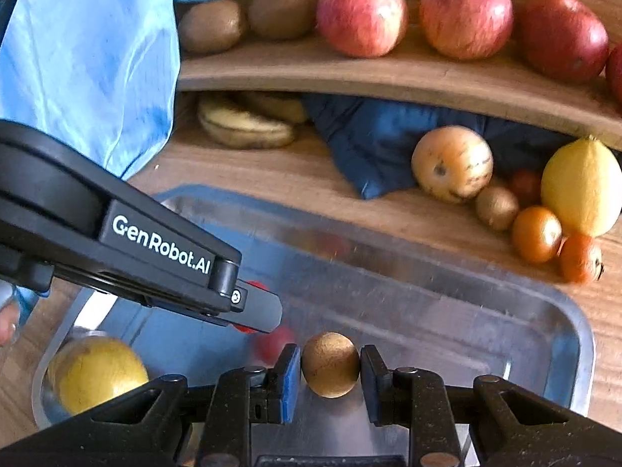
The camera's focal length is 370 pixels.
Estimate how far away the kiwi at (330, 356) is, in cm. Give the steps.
Actual span ≈ 2.6 cm
Endpoints: (330, 331), (330, 398)
Span in pixels = 398 − 331 = 67 px
Depth = focal length × actual span / span in pixels = 370 × 2.6 / 67 = 14.4 cm
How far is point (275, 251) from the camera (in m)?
0.231
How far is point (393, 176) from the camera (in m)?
0.247
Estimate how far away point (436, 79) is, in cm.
21.1
